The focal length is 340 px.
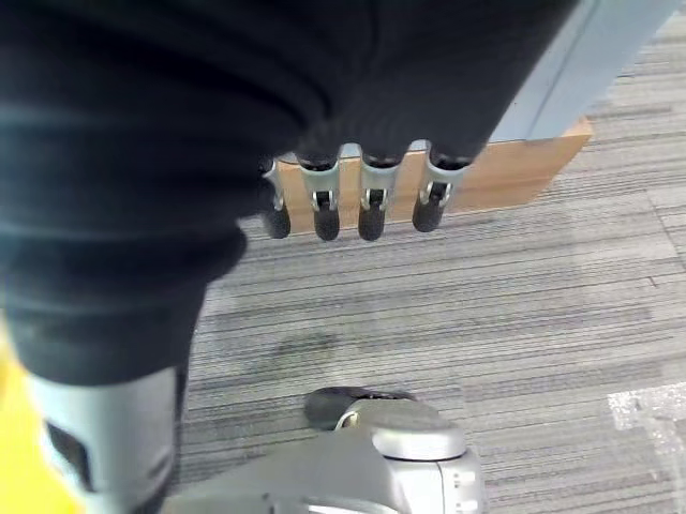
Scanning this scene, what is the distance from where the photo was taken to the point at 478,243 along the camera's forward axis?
59.7 cm

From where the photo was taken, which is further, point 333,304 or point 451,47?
point 333,304

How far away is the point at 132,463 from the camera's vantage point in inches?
3.62

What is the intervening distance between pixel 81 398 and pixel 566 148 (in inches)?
22.84

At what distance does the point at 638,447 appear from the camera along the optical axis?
0.48 m

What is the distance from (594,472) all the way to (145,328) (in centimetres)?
65.4

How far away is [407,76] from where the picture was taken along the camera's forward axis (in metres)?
0.08

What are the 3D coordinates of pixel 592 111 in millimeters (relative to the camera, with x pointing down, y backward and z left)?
(-312, -653, -516)

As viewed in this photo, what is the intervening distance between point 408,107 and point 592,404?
611mm

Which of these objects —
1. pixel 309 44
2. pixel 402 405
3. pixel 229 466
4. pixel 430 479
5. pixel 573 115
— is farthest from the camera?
pixel 229 466

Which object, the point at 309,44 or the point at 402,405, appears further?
the point at 402,405

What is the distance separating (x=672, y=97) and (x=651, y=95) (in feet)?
0.14

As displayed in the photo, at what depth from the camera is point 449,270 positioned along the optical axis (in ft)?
1.93

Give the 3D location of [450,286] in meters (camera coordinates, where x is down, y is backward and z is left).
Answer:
(0.024, -0.579, -0.214)

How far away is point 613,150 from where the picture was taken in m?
0.62

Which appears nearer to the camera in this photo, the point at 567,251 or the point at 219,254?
the point at 219,254

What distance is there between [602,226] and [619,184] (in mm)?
92

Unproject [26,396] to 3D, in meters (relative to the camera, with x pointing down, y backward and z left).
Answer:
(0.145, -0.393, 0.350)

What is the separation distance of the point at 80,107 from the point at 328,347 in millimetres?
548

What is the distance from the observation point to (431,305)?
57.2cm

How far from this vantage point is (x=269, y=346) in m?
0.58

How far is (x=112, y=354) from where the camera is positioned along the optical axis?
0.200 feet

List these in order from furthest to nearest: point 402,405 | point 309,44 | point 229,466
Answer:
point 229,466, point 402,405, point 309,44
